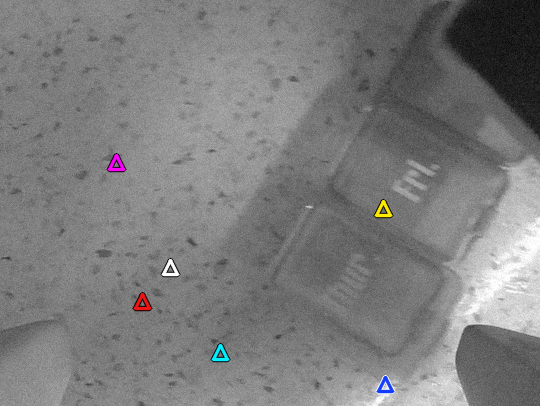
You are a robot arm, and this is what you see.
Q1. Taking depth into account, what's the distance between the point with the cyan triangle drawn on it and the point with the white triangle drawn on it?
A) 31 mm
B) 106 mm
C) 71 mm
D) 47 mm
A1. A

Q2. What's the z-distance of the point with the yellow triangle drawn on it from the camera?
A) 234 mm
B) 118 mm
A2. B

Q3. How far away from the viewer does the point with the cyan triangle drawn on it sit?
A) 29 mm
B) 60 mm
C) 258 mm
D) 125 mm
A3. D

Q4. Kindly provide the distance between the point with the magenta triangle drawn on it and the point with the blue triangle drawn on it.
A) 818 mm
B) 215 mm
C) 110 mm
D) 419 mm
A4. C

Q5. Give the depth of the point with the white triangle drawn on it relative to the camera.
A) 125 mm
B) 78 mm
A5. A

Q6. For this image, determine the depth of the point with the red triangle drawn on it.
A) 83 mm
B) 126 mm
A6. B

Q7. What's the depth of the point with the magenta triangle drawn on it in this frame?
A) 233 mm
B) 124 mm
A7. B

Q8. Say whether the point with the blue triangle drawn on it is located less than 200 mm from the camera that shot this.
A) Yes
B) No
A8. A

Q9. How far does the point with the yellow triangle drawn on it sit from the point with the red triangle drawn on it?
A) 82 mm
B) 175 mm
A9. A

